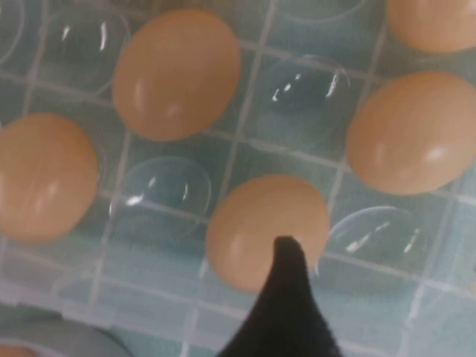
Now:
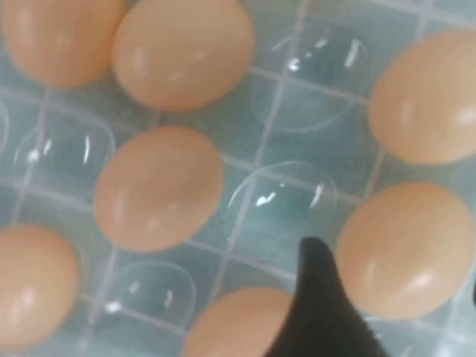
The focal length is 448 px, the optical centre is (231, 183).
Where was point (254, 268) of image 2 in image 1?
[270, 159]
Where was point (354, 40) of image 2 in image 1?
out of view
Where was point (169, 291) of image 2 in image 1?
[186, 184]
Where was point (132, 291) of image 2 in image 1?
[149, 184]
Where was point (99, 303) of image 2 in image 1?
[118, 198]
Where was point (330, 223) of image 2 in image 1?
[345, 112]
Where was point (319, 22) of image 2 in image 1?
out of view
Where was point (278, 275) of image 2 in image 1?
[293, 165]
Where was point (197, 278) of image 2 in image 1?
[213, 171]
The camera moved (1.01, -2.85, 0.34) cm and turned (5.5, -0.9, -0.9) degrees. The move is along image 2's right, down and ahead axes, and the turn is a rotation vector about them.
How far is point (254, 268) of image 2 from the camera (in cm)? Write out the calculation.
Same point in image 1: (270, 159)
Lens distortion: small
Corrected for the turn = (270, 159) rotated by (-5.5, 0.9, 0.9) degrees = (277, 203)
Parallax in y = 203 − 268 = -65 px
Pixels from centre = 203 − 183 = 20 px
Depth = (focal length × move down − pixels from centre × move ahead) ÷ parallax = (448 × (-2.85) − 20 × 0.34) ÷ (-65) = (-1276.8 − 6.8) ÷ (-65) = -1283.6 ÷ (-65) = 19.7 cm
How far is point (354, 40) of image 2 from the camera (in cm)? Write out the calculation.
Same point in image 1: out of view, so can't triangulate
Estimated depth ≈ 19.1 cm
